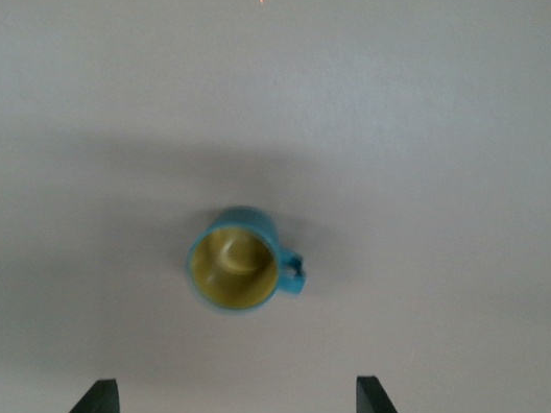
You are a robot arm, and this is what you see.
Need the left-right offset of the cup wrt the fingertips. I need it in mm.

Roughly 16 millimetres to the left for the cup.

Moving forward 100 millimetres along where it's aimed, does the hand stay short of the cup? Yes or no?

Yes.

